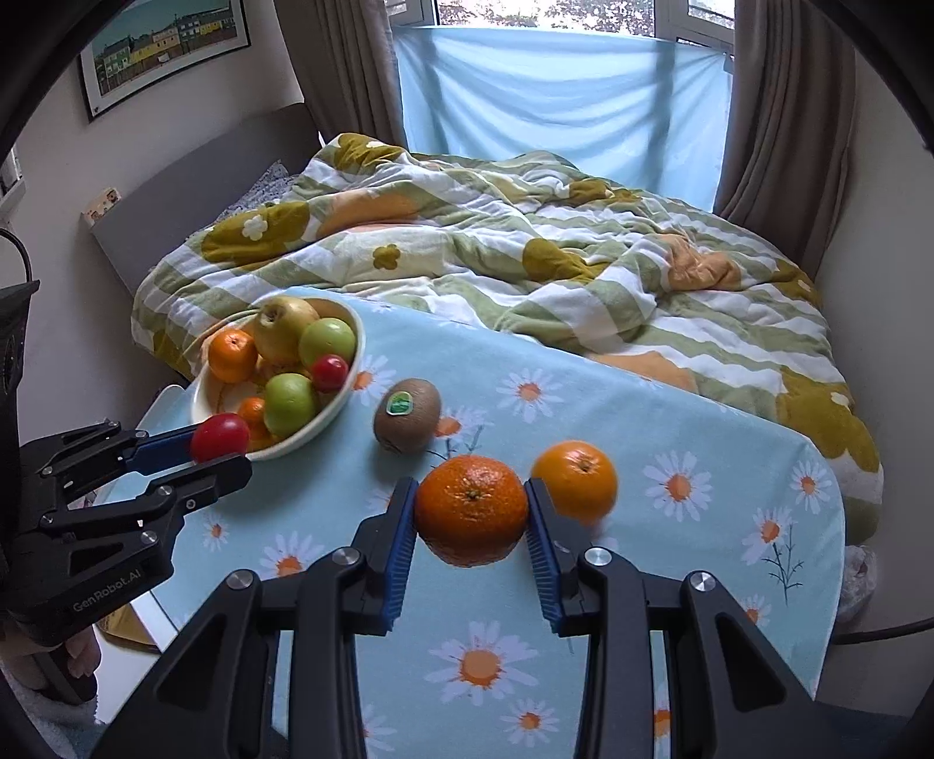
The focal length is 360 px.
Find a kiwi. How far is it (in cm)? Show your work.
Location: (407, 417)
Edge pixels: (395, 451), (419, 379)
Size in the image = sqrt((419 - 395)^2 + (451 - 379)^2) = 76 px
Actual size ≈ 5.8 cm
Distance from the camera = focal length * actual size / size in the image = 360 * 5.8 / 76 = 27.5 cm
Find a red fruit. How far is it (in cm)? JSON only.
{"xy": [225, 433], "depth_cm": 14.2}
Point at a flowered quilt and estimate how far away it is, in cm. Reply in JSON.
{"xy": [634, 280], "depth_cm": 57.8}
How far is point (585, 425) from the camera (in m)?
0.275
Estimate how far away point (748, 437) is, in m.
0.248
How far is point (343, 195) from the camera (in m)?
0.781
